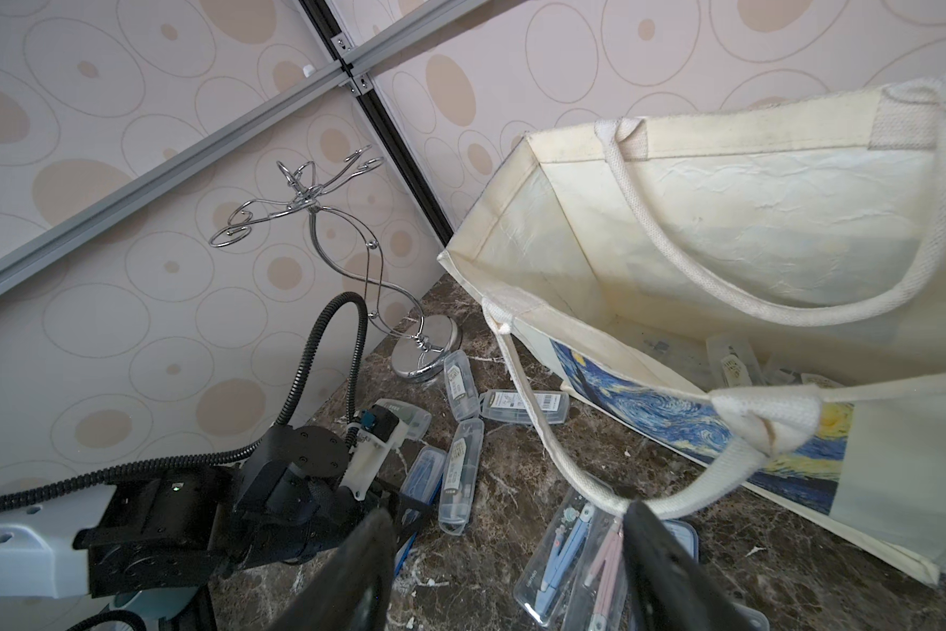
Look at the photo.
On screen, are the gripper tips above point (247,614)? Yes.
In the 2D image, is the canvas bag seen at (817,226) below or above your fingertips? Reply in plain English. The canvas bag seen at (817,226) appears above the fingertips in the 2D image.
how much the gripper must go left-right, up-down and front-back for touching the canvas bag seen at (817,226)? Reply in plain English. 21.3 cm right, 3.1 cm up and 18.8 cm forward from the fingertips.
